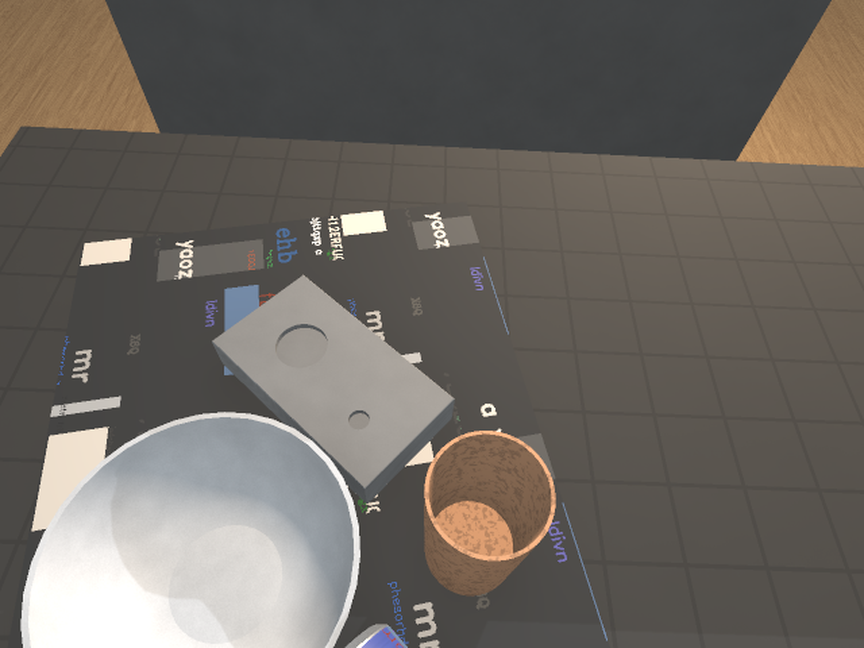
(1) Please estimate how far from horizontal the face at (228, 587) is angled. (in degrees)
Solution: 0
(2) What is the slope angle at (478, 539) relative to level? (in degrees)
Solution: 0
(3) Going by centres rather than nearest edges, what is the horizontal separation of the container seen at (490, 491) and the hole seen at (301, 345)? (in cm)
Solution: 16.0
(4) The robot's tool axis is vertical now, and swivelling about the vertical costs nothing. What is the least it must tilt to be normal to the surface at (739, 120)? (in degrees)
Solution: 90
